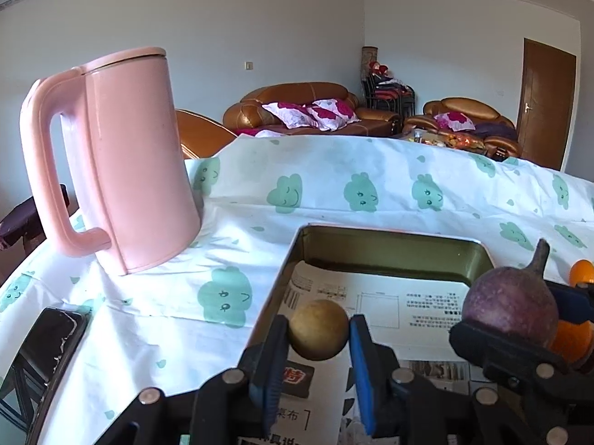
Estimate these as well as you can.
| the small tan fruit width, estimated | 24 mm |
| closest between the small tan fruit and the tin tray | the small tan fruit |
